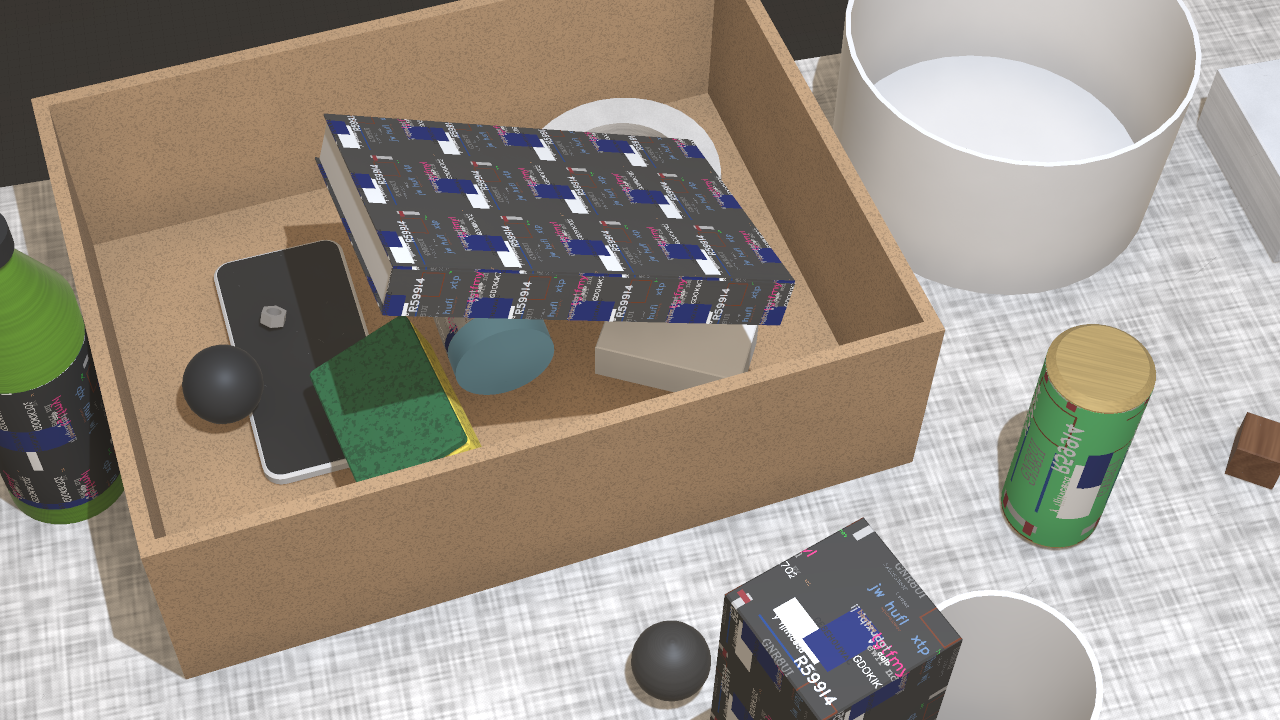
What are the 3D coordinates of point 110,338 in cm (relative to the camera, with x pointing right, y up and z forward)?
(-27.5, 1.1, 100.0)

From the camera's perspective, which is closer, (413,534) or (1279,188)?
(413,534)

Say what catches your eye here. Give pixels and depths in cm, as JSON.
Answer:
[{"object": "phone", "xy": [292, 348], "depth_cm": 107.4}, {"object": "can", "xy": [1077, 434], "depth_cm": 93.4}]

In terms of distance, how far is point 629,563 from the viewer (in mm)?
1011

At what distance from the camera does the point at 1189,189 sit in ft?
3.850

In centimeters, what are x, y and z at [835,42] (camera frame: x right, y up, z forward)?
(25.5, 41.5, 251.8)

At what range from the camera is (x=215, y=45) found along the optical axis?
2490mm

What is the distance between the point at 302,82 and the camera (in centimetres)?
108.1

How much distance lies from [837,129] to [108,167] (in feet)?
1.376

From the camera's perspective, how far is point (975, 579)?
101.0 centimetres

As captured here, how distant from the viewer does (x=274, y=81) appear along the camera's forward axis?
107.4 cm

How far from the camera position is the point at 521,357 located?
41.30 inches

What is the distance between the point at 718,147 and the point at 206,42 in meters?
1.473

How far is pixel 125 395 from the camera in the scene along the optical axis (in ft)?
3.246

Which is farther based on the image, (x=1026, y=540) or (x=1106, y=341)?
(x=1026, y=540)

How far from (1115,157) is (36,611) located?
61.4 centimetres

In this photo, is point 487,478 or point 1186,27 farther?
point 1186,27

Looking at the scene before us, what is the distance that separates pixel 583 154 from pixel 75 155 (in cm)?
29.0
